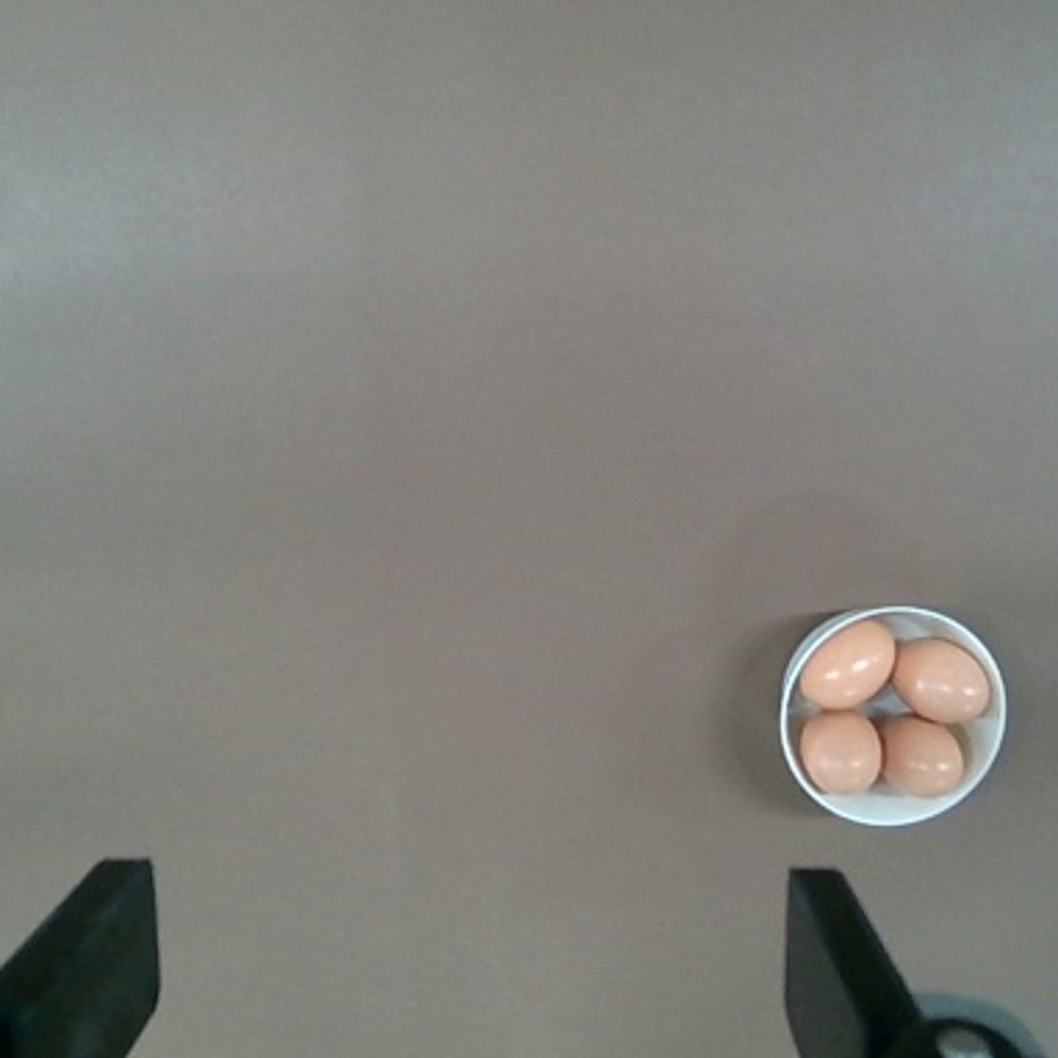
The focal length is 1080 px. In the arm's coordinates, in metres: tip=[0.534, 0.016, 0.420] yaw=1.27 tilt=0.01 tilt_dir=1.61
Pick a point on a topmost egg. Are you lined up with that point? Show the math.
Topmost egg: pixel (851, 663)
Going straight down, the gripper lands at: (517, 522)
Offset right in the picture ≈ 0.175 m
Offset up in the picture ≈ -0.074 m
Picture right, in the arm's axes = (cos(yaw), sin(yaw)) = (cos(1.27), sin(1.27)) = (0.296, 0.955)
Picture up, in the arm's axes = (-sin(yaw), cos(yaw)) = (-0.955, 0.296)
Move = offset right · picture right + offset up · picture up = 0.175 · (0.296, 0.955) + (-0.074) · (-0.955, 0.296) = (0.122, 0.145) m
Goal = tip + move = (0.534, 0.016) + (0.122, 0.145) = (0.656, 0.161) m
Distance to move = √(0.122² + 0.145²) = 0.189 m
Lined up (within 0.02 m)? 0.189 ≥ 0.02, so no
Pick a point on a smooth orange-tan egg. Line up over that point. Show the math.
Smooth orange-tan egg: pixel (837, 743)
Going straight down, the gripper lands at: (517, 522)
Offset right in the picture ≈ 0.168 m
Offset up in the picture ≈ -0.116 m
Picture right, in the arm's axes = (cos(yaw), sin(yaw)) = (cos(1.27), sin(1.27)) = (0.296, 0.955)
Picture up, in the arm's axes = (-sin(yaw), cos(yaw)) = (-0.955, 0.296)
Move = offset right · picture right + offset up · picture up = 0.168 · (0.296, 0.955) + (-0.116) · (-0.955, 0.296) = (0.161, 0.126) m
Goal = tip + move = (0.534, 0.016) + (0.161, 0.126) = (0.695, 0.142) m
Distance to move = √(0.161² + 0.126²) = 0.204 m
Lined up before the move (within 0.02 m)? 0.204 ≥ 0.02, so no
